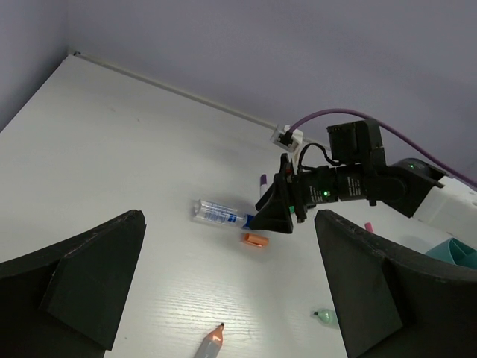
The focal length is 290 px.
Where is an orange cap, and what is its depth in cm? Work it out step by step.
Position in the image: (252, 239)
Endpoints: (245, 237), (268, 243)
Apparent size = √((268 - 245)² + (243 - 237)²) = 24 px
Actual size ≈ 4.3 cm
Distance = focal length · actual size / apparent size = 290 · 4.3 / 24 = 52.0 cm
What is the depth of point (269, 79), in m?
0.715
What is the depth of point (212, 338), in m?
0.379
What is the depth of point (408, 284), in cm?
6.9
